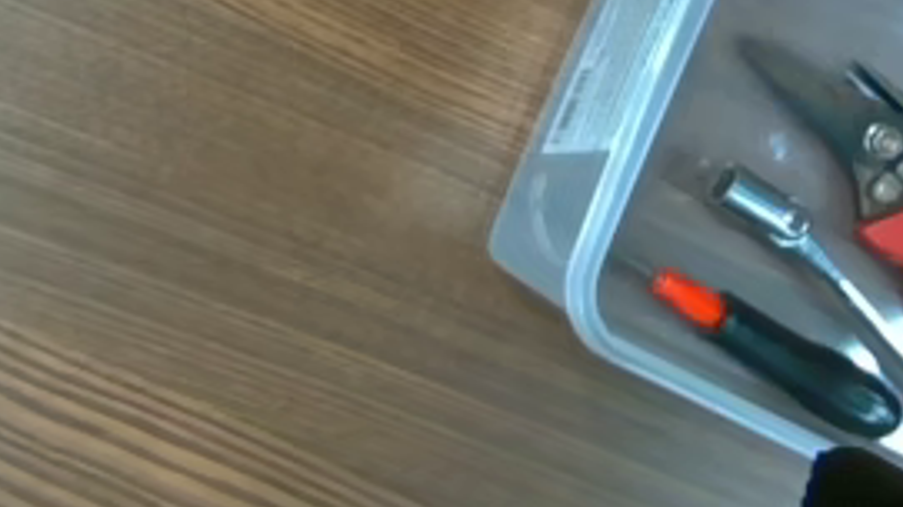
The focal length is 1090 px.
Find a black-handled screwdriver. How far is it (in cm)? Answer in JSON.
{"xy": [808, 368], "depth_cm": 36.2}
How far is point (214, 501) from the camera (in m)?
0.351
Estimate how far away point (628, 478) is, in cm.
37.4
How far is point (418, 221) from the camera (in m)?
0.361
